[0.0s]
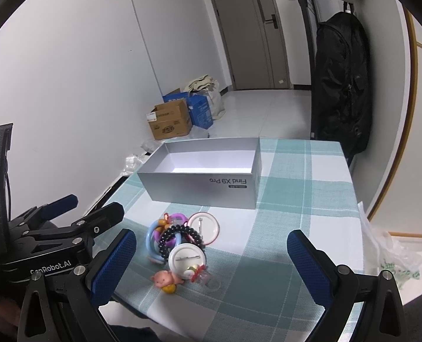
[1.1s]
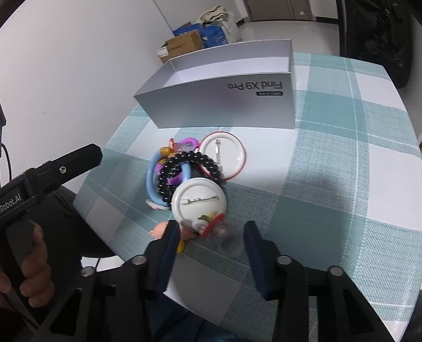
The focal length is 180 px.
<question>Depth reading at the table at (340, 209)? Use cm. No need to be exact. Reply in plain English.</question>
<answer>Roughly 11 centimeters.</answer>
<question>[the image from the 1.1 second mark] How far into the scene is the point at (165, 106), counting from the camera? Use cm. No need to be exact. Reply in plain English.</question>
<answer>Its depth is about 20 centimeters.</answer>
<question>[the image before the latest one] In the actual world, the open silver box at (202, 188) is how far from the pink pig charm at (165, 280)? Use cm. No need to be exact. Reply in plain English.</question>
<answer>~13 centimeters</answer>
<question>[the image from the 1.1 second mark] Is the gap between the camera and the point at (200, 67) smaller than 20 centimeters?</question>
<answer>no</answer>
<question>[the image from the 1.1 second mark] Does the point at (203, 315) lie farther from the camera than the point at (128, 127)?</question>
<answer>no</answer>
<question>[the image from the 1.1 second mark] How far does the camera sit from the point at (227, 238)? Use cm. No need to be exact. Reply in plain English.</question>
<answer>Roughly 13 centimeters from the viewpoint.</answer>
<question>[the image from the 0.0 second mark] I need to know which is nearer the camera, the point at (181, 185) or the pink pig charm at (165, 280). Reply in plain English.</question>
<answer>Should be the pink pig charm at (165, 280).</answer>
